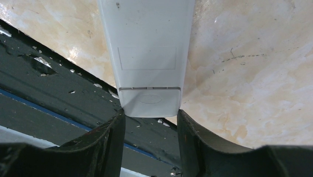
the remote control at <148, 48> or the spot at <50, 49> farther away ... spot at <50, 49>
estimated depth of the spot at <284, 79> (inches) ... 6
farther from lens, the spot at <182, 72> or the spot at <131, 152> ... spot at <131, 152>
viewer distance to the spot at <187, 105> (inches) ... 6
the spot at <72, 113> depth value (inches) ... 7
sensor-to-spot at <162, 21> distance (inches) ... 4
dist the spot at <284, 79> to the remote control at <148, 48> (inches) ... 5
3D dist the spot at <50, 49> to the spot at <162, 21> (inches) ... 4
